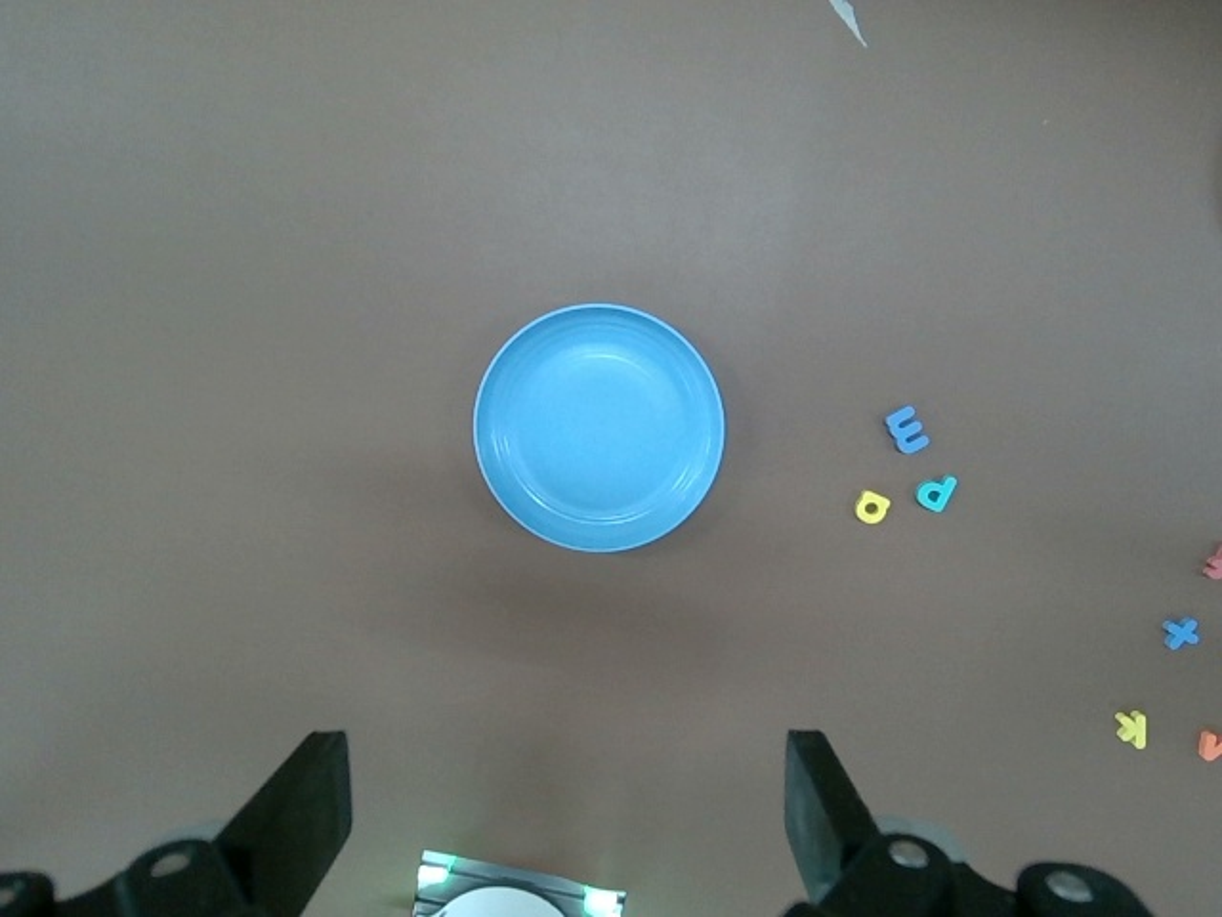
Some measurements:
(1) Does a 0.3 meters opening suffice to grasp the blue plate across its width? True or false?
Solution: True
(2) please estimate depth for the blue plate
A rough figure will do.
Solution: 0.60 meters
